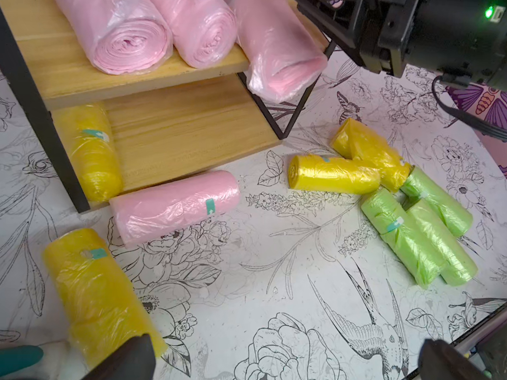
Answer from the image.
Operator: With y measured upward from the image's bottom edge, which of the yellow roll seen at (106, 313) or the pale pink roll seen at (120, 26) comes first when sorting by y descending?
Robot: the pale pink roll
Operator: If I pad the canvas so the pale pink roll seen at (120, 26) ends up centred, which side needs the extra padding, right or left?
Robot: left
